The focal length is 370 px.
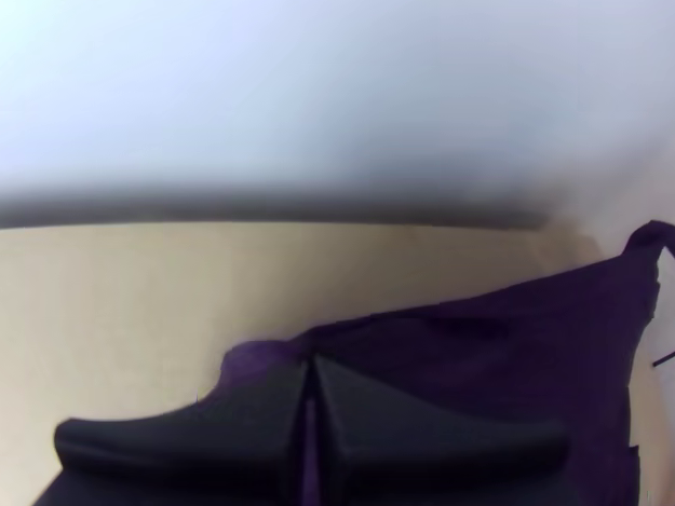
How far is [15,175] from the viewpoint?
0.313 metres

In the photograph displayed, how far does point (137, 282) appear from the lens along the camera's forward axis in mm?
286

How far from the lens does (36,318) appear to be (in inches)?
8.93

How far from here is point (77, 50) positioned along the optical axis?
24.1 centimetres

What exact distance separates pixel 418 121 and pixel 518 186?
0.302 m

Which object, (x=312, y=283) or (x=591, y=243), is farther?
(x=591, y=243)

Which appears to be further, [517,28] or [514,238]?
[514,238]

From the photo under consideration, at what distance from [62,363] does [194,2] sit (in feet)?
1.042

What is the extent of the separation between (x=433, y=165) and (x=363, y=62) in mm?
219

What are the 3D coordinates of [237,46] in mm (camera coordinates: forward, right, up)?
(302, -90, 195)

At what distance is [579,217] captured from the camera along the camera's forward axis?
0.841 m

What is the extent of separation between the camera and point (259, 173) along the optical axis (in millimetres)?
451

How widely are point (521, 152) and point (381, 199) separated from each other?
0.251 metres

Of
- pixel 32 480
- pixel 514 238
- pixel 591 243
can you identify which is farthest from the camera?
pixel 591 243

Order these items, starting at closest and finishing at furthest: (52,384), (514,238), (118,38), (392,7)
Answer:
1. (52,384)
2. (118,38)
3. (392,7)
4. (514,238)

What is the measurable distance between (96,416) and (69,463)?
247 mm

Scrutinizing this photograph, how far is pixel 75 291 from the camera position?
25.5cm

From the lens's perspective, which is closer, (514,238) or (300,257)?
(300,257)

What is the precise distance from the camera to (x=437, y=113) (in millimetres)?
440

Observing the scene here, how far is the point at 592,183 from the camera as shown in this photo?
0.708 meters

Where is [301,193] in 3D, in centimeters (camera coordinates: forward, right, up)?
(50.7, -4.8, 8.2)

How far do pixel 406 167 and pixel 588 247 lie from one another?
0.511m

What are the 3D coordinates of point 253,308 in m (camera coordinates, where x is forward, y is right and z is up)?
(0.318, -0.074, -0.048)
